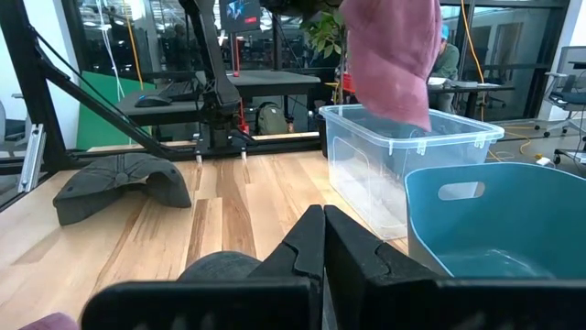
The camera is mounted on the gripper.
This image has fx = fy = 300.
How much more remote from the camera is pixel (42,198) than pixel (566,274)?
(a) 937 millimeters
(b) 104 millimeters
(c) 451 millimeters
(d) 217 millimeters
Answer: (d) 217 millimeters
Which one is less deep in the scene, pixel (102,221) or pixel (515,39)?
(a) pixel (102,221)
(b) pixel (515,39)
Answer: (a) pixel (102,221)
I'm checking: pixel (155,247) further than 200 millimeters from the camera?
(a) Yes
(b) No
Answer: (a) Yes
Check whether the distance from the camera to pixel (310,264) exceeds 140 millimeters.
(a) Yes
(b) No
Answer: (b) No
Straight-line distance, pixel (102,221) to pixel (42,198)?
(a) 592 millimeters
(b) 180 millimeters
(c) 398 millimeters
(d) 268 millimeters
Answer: (b) 180 millimeters
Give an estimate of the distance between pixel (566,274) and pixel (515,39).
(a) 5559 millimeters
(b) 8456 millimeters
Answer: (a) 5559 millimeters
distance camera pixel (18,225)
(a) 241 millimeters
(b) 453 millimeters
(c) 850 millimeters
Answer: (b) 453 millimeters
